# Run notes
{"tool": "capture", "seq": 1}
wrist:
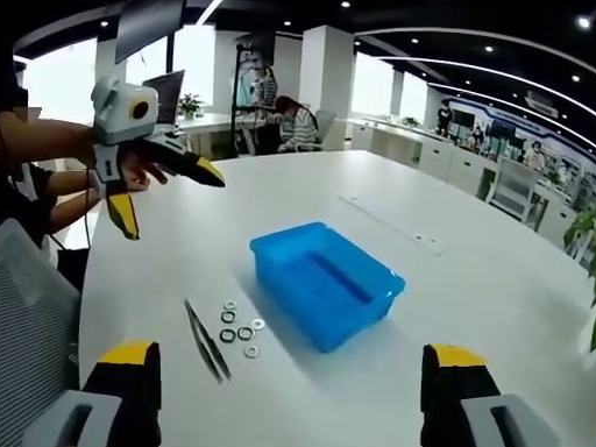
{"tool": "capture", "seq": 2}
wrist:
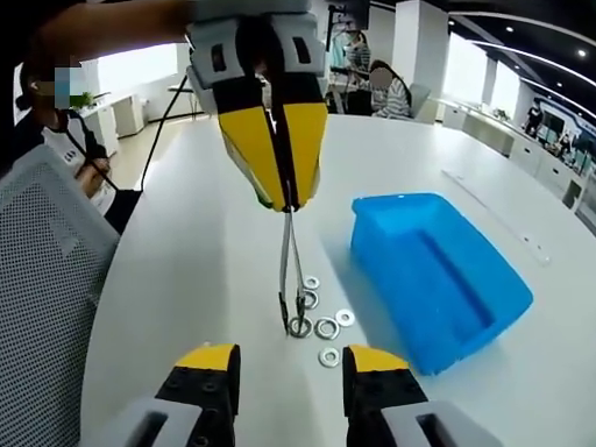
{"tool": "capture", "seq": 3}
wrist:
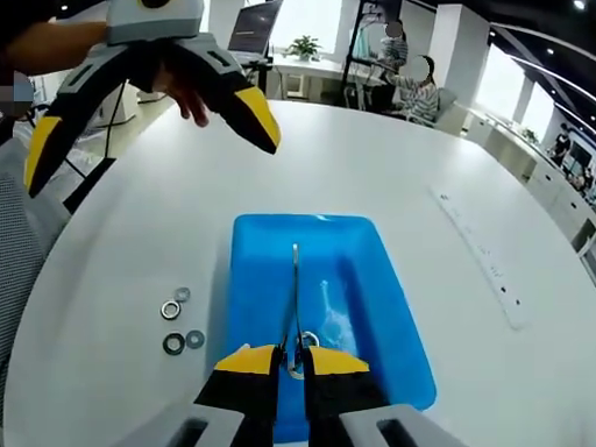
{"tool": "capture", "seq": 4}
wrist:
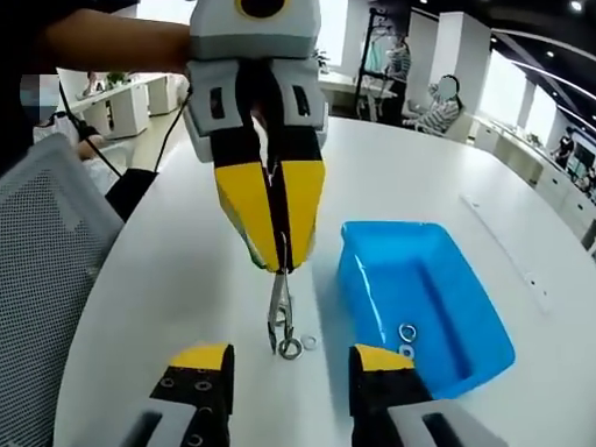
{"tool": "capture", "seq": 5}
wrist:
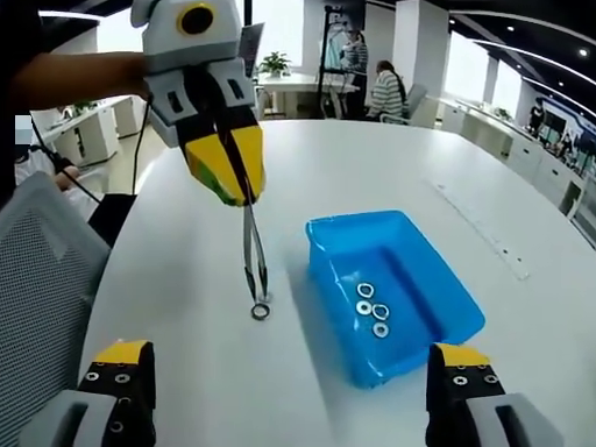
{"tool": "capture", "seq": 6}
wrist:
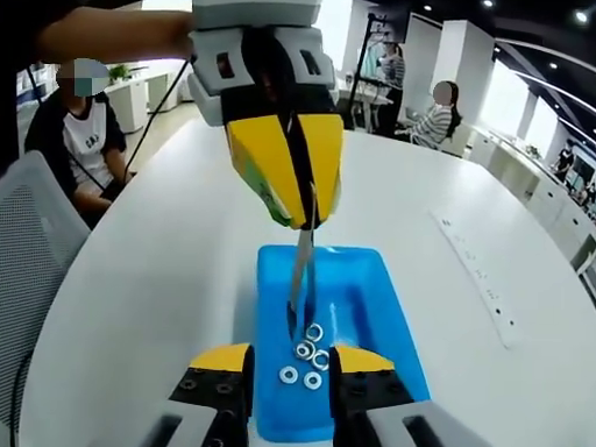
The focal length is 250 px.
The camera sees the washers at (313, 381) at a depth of 0.6ft.
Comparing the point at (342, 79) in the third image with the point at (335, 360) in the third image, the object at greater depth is the point at (342, 79) in the third image.
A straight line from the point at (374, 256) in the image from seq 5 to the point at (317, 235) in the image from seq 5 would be 0.3ft long.
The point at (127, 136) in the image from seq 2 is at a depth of 10.4ft.
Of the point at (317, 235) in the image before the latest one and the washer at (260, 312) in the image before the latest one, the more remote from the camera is the point at (317, 235) in the image before the latest one.
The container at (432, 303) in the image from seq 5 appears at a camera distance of 0.7ft.
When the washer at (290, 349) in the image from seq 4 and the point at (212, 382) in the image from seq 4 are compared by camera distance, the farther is the washer at (290, 349) in the image from seq 4.
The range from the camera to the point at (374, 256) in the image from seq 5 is 0.9ft.
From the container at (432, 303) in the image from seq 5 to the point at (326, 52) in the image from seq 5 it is 6.5ft.
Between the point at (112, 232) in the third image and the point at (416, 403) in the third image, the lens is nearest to the point at (416, 403) in the third image.
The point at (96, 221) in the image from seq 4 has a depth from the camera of 0.8ft.
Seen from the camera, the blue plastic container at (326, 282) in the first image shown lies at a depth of 1.1ft.
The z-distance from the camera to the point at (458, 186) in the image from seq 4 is 1.5ft.
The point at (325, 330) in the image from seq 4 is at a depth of 0.6ft.
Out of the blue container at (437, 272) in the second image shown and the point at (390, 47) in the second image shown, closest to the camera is the blue container at (437, 272) in the second image shown.
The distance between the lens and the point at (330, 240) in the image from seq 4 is 0.9ft.
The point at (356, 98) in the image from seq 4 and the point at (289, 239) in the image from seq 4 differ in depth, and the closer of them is the point at (289, 239) in the image from seq 4.
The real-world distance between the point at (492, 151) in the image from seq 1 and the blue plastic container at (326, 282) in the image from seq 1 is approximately 16.7ft.
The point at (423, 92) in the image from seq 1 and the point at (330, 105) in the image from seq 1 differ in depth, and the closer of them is the point at (330, 105) in the image from seq 1.
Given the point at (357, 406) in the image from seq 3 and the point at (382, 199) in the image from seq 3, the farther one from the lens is the point at (382, 199) in the image from seq 3.
